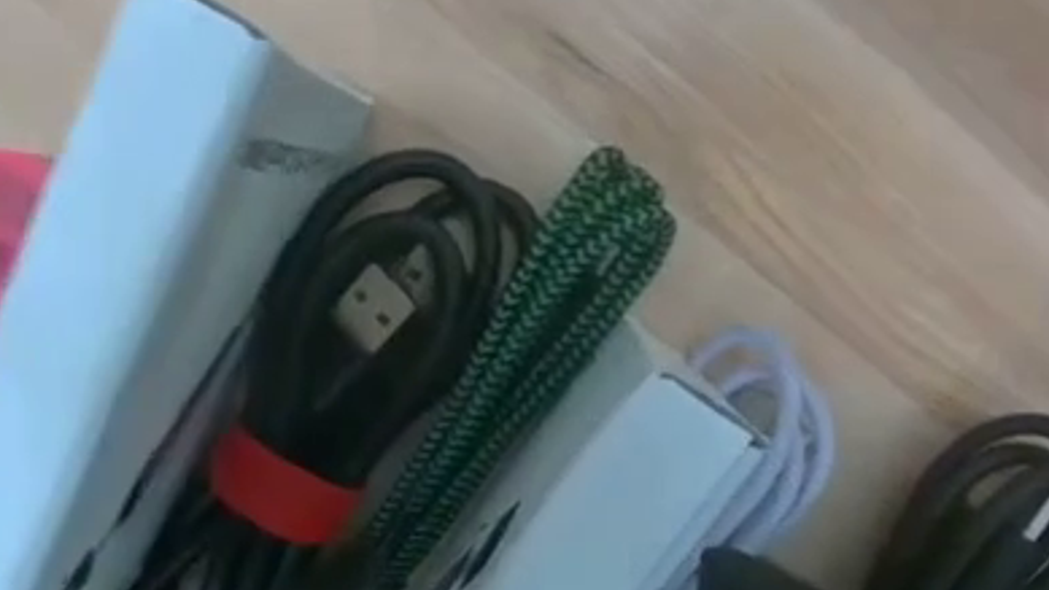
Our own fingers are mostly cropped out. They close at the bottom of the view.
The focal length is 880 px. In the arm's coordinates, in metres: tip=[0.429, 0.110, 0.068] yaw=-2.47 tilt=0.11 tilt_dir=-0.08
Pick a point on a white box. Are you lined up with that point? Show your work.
White box: pixel (214, 138)
Going straight down, the gripper lands at: (545, 577)
Error right in the image: about -0.035 m
Error up in the image: about 0.051 m
Image right, in the arm's axes = (cos(yaw), sin(yaw)) = (cos(-2.47), sin(-2.47)) = (-0.783, -0.622)
Image up, in the arm's axes = (-sin(yaw), cos(yaw)) = (0.622, -0.783)
Move = error right * image right + error up * image up = -0.035 * (-0.783, -0.622) + 0.051 * (0.622, -0.783) = (0.059, -0.018) m
Goal = tip + move = (0.429, 0.110) + (0.059, -0.018) = (0.488, 0.092) m
Length of the move = sqrt(0.059^2 + (-0.018)^2) = 0.062 m
Lined up (within 0.02 m)? 0.062 >= 0.02, so no
